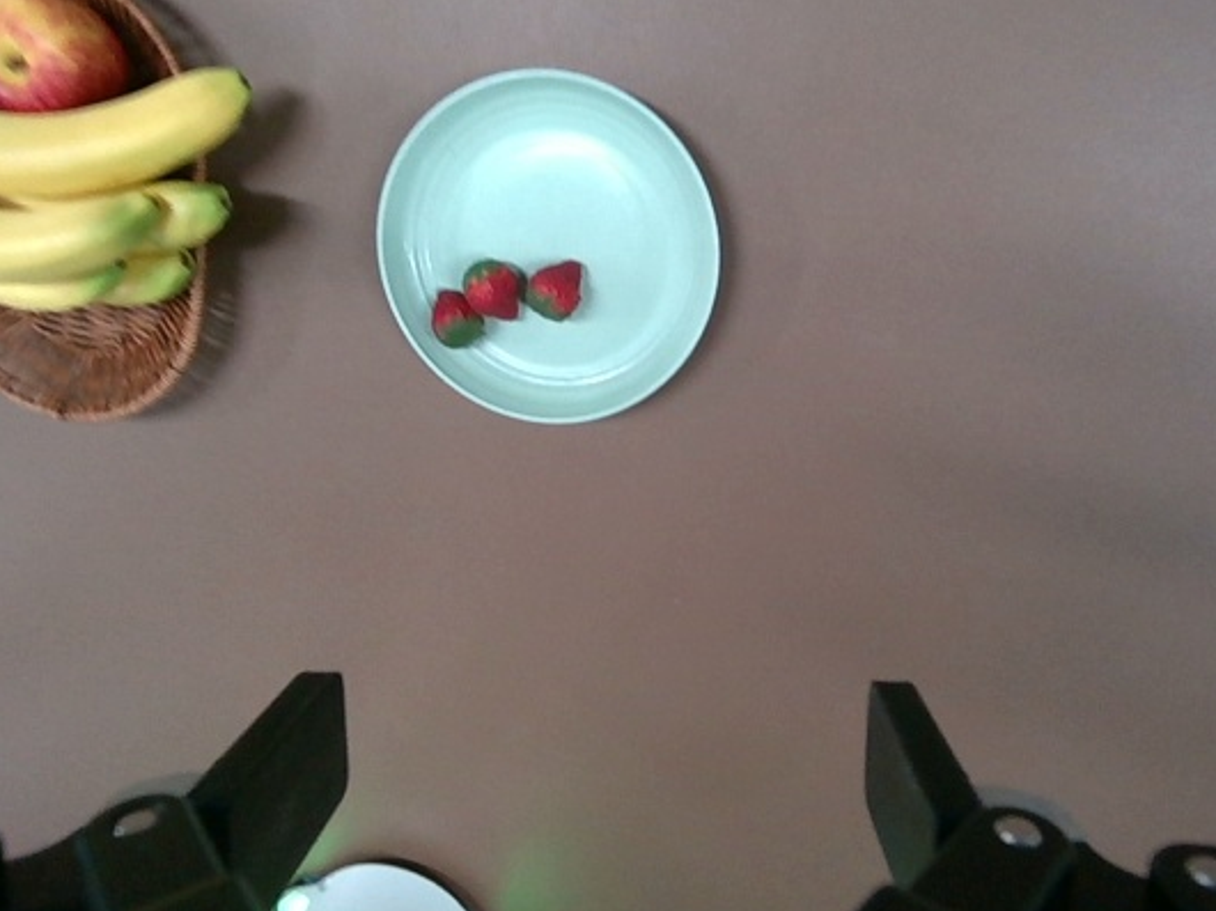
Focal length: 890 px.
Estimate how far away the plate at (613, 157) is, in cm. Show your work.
Actual size ~ 20.0 cm
Edges: (549, 69), (549, 423)
Size in pixels = 423 - 69 = 354 px
Depth = focal length * actual size / size in pixels = 890 * 20.0 / 354 = 50.3 cm
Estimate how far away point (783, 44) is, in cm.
47.4
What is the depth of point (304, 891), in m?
0.691
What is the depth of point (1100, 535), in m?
0.525
